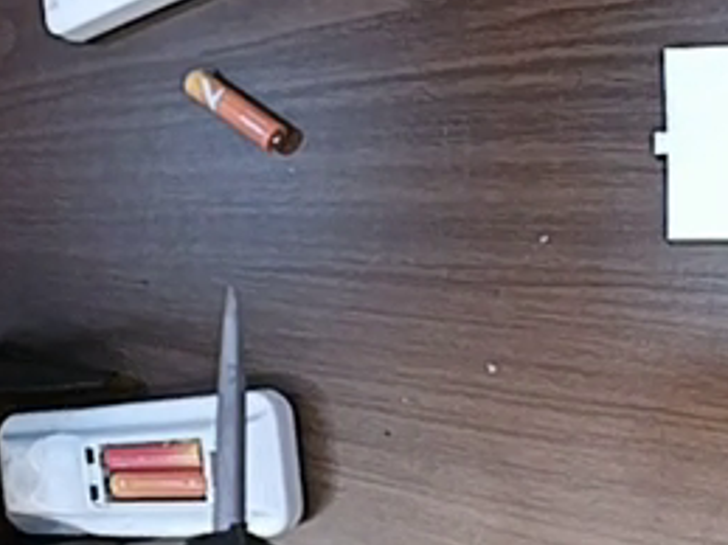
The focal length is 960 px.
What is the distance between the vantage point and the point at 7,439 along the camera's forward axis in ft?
1.133

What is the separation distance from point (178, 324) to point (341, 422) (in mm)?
73

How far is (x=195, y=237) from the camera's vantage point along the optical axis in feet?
1.115

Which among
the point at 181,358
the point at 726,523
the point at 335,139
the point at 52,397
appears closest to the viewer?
the point at 726,523

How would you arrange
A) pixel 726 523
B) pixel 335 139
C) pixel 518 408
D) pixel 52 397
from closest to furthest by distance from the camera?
1. pixel 726 523
2. pixel 518 408
3. pixel 335 139
4. pixel 52 397

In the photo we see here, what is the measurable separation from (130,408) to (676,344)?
0.184m

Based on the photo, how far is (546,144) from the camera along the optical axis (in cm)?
28.7

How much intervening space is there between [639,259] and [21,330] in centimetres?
24.5

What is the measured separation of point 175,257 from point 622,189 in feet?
0.529

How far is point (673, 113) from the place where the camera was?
261 mm

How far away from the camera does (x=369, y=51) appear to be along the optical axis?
313mm

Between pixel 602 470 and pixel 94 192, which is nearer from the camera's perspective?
pixel 602 470

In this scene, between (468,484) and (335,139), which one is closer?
(468,484)

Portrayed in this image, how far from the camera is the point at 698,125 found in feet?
0.848

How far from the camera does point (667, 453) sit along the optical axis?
268 mm

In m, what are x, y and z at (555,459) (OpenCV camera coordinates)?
(0.058, 0.056, 0.282)

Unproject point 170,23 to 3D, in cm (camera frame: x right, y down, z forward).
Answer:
(-7.2, -9.4, 34.8)

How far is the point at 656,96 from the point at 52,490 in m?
0.250

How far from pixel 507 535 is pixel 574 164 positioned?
0.114m

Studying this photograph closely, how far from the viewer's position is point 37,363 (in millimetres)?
340

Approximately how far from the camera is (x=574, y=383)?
0.281m

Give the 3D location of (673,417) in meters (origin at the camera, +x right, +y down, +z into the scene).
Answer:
(0.091, 0.042, 0.268)

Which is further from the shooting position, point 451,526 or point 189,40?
point 189,40
